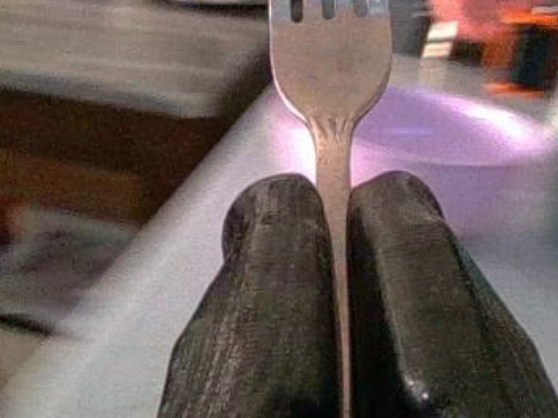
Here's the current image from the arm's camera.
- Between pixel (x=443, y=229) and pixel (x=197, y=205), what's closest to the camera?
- Pixel (x=443, y=229).
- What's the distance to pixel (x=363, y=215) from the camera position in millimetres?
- 88mm.
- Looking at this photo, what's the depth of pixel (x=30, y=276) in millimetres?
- 1015mm.
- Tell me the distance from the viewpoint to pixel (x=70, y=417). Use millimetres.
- 206mm.
